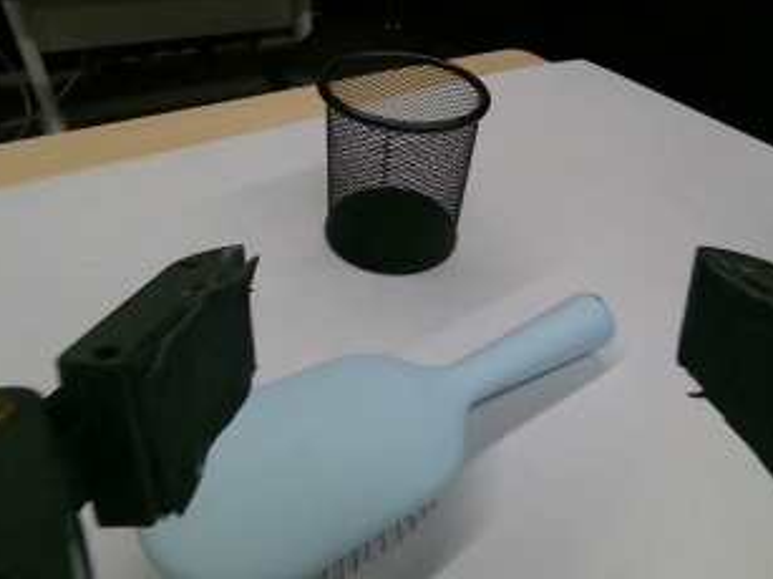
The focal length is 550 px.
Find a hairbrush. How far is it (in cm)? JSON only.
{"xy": [366, 439], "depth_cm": 19.9}
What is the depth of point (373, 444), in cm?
19.8
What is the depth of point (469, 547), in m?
0.210
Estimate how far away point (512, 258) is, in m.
0.348
